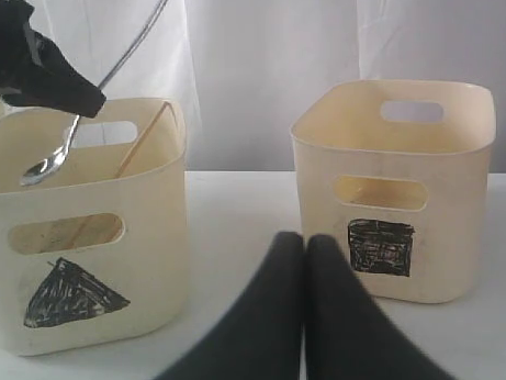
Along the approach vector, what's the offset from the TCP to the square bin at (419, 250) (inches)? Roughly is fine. roughly 11 in
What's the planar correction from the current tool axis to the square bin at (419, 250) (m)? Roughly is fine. right 0.10 m / down 0.18 m
